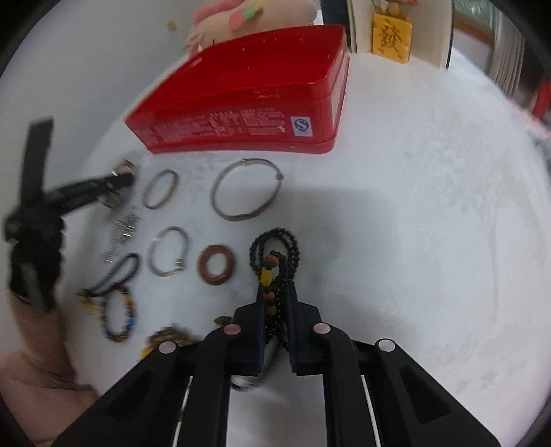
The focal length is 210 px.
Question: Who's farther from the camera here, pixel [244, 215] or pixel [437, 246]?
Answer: pixel [244, 215]

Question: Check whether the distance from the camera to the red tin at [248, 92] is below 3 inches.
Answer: no

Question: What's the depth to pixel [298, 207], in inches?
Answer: 6.0 inches

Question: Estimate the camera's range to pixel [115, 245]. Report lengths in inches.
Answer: 7.7 inches

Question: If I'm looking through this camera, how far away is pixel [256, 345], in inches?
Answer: 2.9 inches

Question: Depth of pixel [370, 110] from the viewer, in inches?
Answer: 7.0 inches

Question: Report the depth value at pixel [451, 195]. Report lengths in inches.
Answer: 4.8 inches

